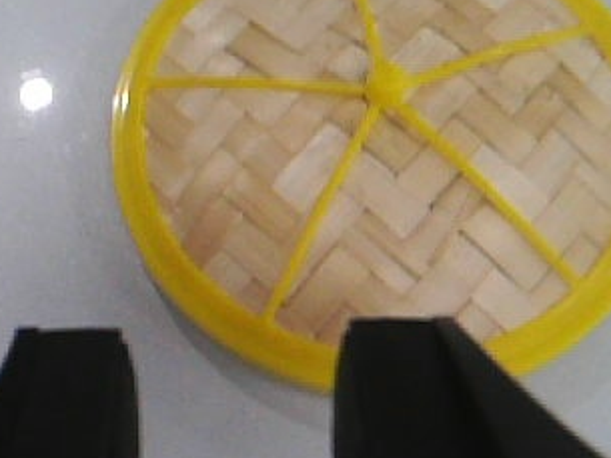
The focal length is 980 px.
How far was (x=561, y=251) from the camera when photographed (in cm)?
37.6

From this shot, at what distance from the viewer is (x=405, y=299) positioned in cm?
36.5

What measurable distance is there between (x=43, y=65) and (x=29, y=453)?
0.36m

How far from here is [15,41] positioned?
1.423ft

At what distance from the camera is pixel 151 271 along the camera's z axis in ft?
1.24

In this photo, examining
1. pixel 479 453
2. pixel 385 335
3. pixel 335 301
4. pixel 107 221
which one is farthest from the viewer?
pixel 107 221

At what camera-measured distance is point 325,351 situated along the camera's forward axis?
36.2 centimetres

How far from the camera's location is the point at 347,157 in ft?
1.22

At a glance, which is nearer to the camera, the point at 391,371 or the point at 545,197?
the point at 391,371

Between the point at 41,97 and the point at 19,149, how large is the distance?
2.6 cm

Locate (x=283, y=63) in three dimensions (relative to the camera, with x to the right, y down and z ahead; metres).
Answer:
(-0.009, -0.067, 0.393)

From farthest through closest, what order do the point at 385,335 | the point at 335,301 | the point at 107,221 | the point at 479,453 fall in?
the point at 107,221 > the point at 335,301 > the point at 385,335 > the point at 479,453

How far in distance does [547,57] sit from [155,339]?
0.19m

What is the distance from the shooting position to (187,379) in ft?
1.25

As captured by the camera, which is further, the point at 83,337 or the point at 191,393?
the point at 191,393

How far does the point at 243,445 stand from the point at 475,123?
0.488 feet

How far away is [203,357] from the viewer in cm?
38.3

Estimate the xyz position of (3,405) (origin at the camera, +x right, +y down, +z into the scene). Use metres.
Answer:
(-0.030, 0.017, 0.097)

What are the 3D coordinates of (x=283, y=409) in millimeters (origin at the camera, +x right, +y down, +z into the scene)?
(-9, 66, 376)

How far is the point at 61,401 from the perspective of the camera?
0.10 metres

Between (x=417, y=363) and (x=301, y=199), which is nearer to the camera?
(x=417, y=363)

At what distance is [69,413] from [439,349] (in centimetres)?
4.0

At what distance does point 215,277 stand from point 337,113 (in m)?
0.08
